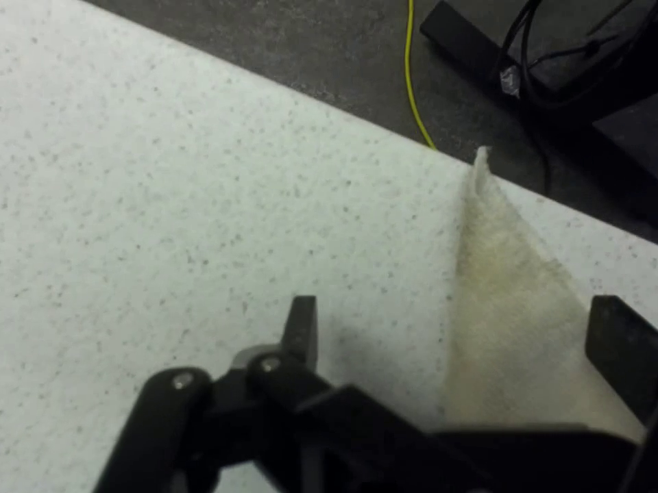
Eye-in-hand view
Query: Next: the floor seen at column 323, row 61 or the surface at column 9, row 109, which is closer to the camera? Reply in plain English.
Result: The surface at column 9, row 109 is nearer.
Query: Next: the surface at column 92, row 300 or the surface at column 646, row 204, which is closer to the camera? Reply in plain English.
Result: The surface at column 92, row 300 is nearer.
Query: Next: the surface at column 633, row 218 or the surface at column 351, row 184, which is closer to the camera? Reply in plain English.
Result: The surface at column 351, row 184 is nearer.
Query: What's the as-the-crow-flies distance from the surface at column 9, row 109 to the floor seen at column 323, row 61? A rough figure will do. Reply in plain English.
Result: Around 89cm.
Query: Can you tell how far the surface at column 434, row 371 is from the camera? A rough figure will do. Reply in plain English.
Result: I'd estimate 18cm.
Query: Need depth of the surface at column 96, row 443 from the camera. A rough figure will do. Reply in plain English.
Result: Close to 19cm.
